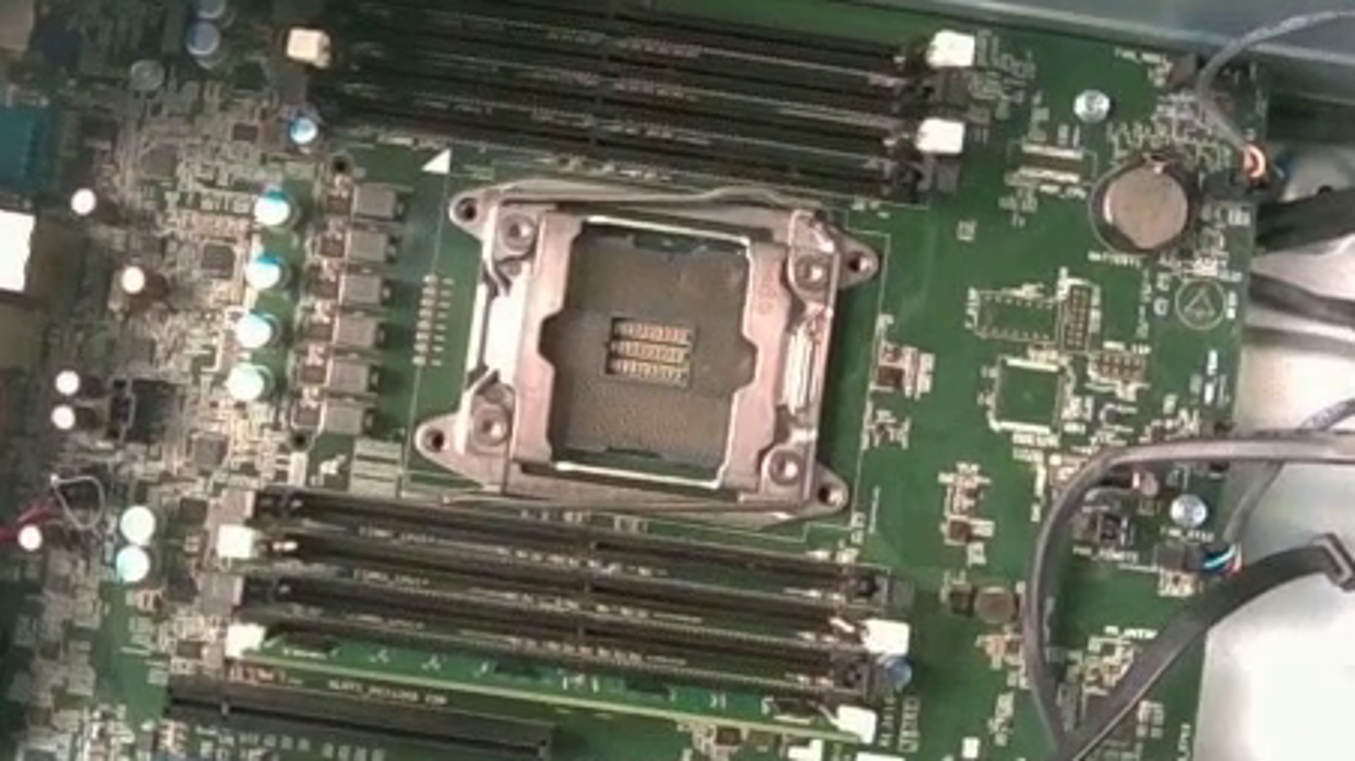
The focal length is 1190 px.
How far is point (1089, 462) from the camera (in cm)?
26.5
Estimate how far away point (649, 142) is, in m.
0.285
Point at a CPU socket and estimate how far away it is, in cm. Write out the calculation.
Location: (649, 355)
Endpoints: (470, 326), (825, 364)
Size in the image = sqrt((825 - 470)**2 + (364 - 326)**2) = 357 px
Real size ~ 8.5 cm
Depth = focal length * real size / size in the image = 1190 * 8.5 / 357 = 28.3 cm
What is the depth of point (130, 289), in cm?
27.3
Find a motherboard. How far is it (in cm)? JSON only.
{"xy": [1002, 384], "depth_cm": 28.5}
